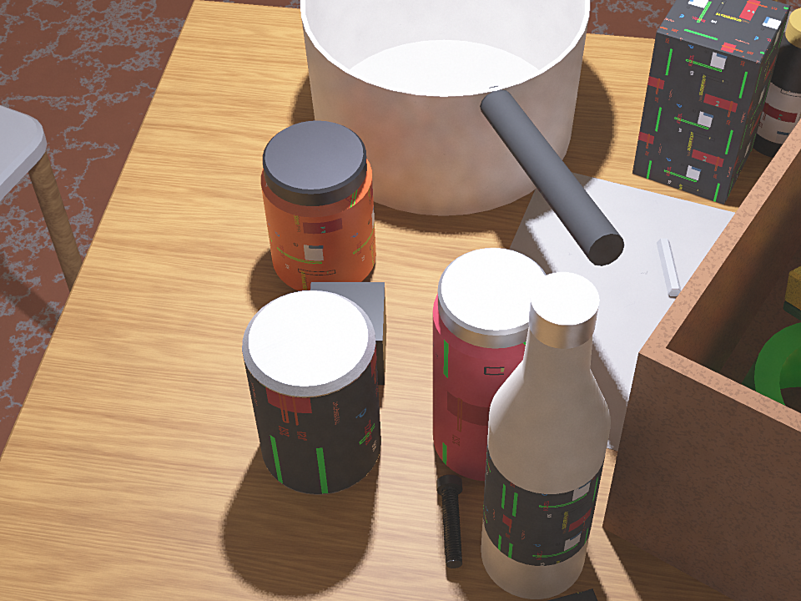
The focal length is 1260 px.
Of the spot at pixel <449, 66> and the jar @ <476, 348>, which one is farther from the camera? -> The spot at pixel <449, 66>
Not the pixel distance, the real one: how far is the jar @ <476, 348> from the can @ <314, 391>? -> 9.0 centimeters
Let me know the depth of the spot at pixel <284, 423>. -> 70.0 centimeters
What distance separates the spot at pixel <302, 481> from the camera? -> 74.4 centimeters
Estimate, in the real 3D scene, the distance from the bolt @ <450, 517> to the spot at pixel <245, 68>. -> 44.3 centimeters
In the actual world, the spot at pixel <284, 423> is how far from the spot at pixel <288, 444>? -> 2.1 centimeters
